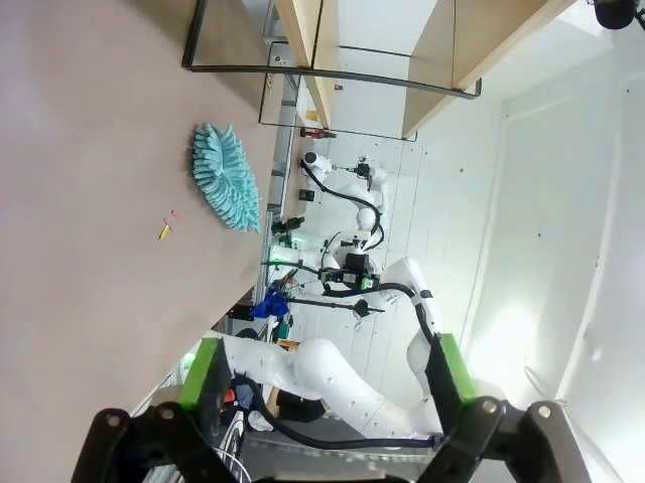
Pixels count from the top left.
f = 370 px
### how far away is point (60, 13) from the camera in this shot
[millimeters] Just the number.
174

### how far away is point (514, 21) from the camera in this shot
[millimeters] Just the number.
208

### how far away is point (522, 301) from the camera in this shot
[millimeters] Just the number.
2485

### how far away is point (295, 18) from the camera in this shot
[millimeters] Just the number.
268

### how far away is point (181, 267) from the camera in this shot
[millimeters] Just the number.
494

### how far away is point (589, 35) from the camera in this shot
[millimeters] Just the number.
1512

